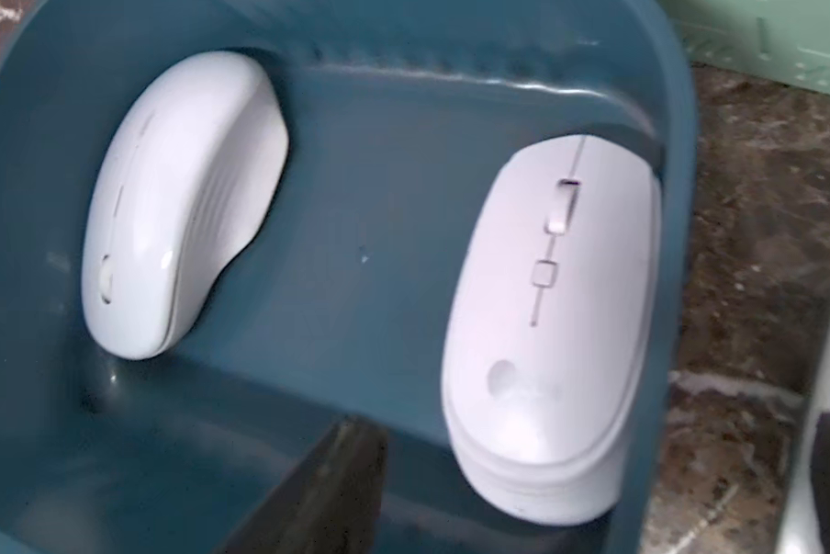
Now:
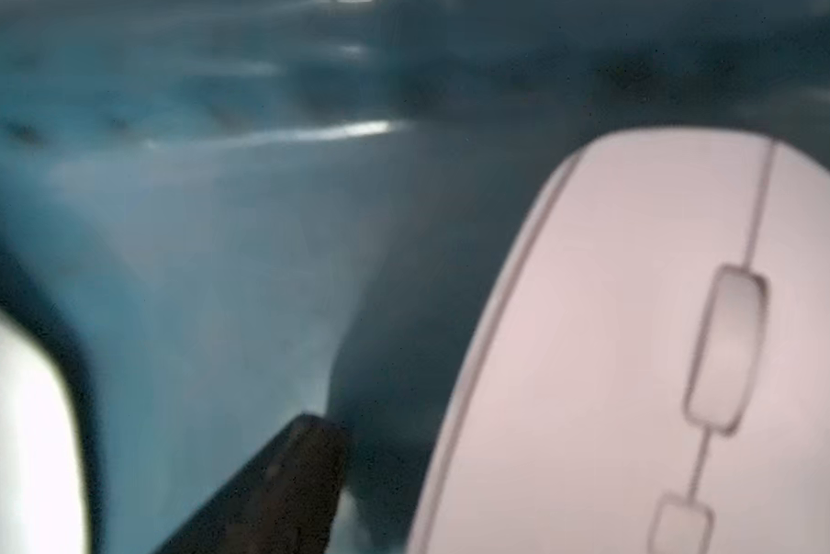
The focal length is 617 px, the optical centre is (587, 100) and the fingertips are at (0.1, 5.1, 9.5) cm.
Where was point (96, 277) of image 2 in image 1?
[317, 116]
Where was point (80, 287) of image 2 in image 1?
[308, 118]
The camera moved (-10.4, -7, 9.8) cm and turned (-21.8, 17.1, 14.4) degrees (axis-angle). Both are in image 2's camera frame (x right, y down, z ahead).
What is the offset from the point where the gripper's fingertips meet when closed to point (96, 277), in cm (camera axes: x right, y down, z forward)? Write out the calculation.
In image 1: (317, 116)
Lens distortion: small
With the camera's turn undone = (317, 116) rotated by (21.8, -17.1, -14.4) degrees = (18, -35)
Shift in y = -35 - 277 = -312 px
Pixels from centre = -35 - 100 = -135 px
Depth = (focal length * move down - pixels from centre * move ahead) / shift = (617 * (-7) - (-135) * 9.8) / (-312) = (-4319 - (-1323)) / (-312) = -2996 / (-312) = 9.6 cm
Right of the camera ≈ -7.7 cm
Down from the camera ≈ 2.6 cm
From the fingertips = (right, down, depth) - fingertips = (-7.7, 2.6, 9.6) - (0.1, 5.1, 9.5) = (-7.8, -2.5, 0.1) cm
Between the fingers? no
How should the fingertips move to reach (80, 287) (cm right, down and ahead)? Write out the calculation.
In image 1: (308, 118)
Lens distortion: small
With the camera's turn undone = (308, 118) rotated by (21.8, -17.1, -14.4) degrees = (6, -30)
Shift in y = -30 - 287 = -317 px
Pixels from centre = -30 - 100 = -130 px
Depth = (focal length * move down - pixels from centre * move ahead) / shift = (617 * (-7) - (-130) * 9.8) / (-317) = (-4319 - (-1274)) / (-317) = -3045 / (-317) = 9.6 cm
Right of the camera ≈ -7.9 cm
Down from the camera ≈ 2.7 cm
From the fingertips = (right, down, depth) - fingertips = (-7.9, 2.7, 9.6) - (0.1, 5.1, 9.5) = (-8.0, -2.4, 0.1) cm
Between the fingers? no
